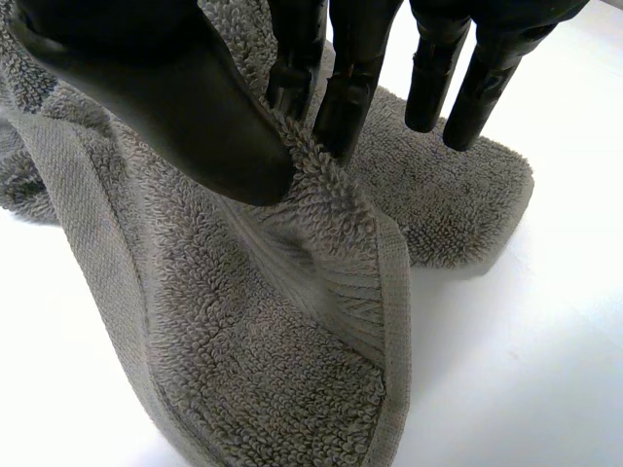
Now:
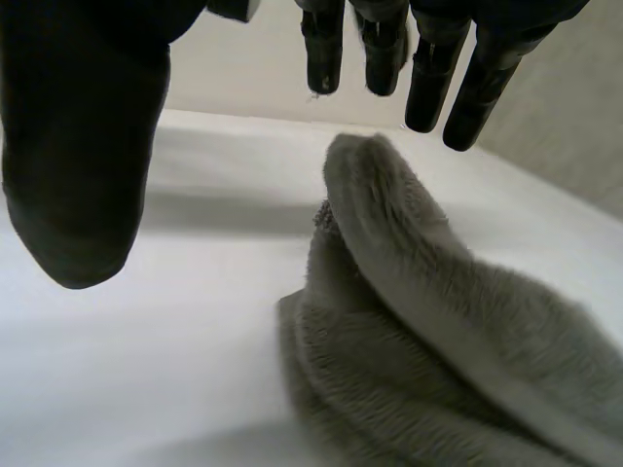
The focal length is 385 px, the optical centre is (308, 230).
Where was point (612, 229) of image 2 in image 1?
out of view
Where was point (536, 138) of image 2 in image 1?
out of view
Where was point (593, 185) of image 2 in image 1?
out of view
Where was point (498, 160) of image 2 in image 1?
out of view
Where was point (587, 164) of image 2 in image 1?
out of view
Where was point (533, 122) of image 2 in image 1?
out of view
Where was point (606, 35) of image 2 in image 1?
out of view
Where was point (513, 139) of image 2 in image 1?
out of view
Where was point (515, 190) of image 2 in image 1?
out of view
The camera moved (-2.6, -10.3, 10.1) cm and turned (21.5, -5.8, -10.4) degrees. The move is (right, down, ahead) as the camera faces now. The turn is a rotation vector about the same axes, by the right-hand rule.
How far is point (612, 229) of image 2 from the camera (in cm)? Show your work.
Same point in image 1: out of view, so can't triangulate
Estimated depth: about 55.4 cm
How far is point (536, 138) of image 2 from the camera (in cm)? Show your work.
Same point in image 1: out of view, so can't triangulate
Estimated depth: about 70.0 cm
